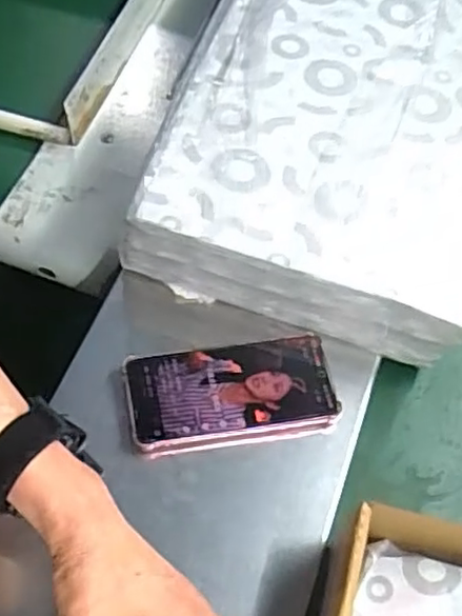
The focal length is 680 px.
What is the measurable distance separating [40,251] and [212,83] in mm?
243

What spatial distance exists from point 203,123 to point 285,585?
0.387m

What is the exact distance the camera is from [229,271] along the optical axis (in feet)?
1.829

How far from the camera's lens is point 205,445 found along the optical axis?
20.59 inches

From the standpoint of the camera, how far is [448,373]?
0.595 m

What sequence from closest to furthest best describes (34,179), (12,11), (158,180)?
(158,180) < (34,179) < (12,11)

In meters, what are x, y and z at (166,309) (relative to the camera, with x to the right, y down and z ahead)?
(-0.059, 0.004, 0.617)

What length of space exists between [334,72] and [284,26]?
7.4cm

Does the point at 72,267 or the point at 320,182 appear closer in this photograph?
the point at 320,182

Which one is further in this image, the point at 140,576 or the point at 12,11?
the point at 12,11

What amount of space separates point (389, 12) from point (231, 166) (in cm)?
28.8

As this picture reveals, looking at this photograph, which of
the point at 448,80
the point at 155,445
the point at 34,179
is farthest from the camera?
the point at 34,179

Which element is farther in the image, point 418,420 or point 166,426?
point 418,420

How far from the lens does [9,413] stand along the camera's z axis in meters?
0.340

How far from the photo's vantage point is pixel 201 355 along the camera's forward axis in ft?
1.791

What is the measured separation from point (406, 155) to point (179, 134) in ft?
0.645

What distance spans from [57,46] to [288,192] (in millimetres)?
492

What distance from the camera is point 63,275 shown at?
2.376ft

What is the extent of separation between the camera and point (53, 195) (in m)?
0.742

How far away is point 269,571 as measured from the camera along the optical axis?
1.534ft

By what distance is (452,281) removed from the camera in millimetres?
546

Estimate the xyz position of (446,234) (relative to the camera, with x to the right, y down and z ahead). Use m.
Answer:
(0.177, -0.057, 0.573)

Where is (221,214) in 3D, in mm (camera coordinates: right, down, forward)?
(-8, -71, 548)
